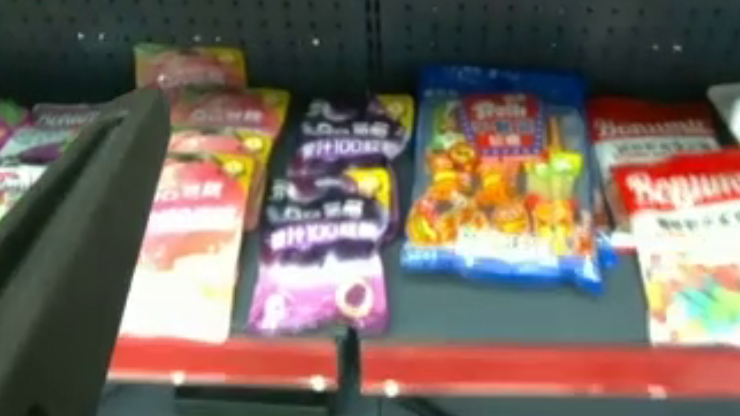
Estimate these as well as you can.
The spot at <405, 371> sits 24.0 in from the camera.
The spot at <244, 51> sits 29.9 in from the camera.
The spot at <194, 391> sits 37.9 in from the camera.
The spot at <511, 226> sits 24.6 in from the camera.
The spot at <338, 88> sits 30.7 in from the camera.
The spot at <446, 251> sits 24.2 in from the camera.
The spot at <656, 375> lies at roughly 23.5 in from the camera.
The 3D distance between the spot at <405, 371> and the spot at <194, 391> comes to 17.3 in.
